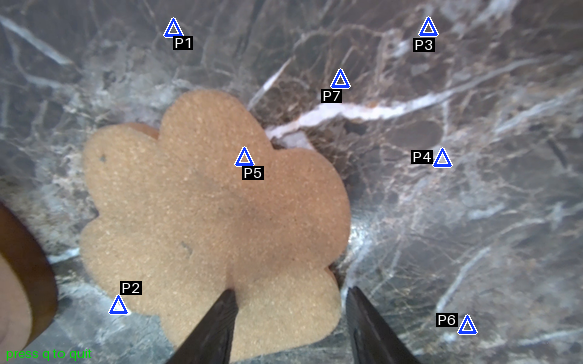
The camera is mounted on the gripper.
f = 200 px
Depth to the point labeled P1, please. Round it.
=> About 7cm.
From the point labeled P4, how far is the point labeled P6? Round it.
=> About 9cm.
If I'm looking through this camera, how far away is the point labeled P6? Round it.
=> About 11cm.
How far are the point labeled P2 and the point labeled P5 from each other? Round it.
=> About 11cm.
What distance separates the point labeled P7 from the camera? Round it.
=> About 7cm.
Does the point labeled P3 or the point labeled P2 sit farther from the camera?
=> The point labeled P2.
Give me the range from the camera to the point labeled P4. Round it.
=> About 8cm.
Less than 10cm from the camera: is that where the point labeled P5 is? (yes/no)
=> Yes.
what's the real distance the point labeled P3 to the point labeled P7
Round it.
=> About 3cm.
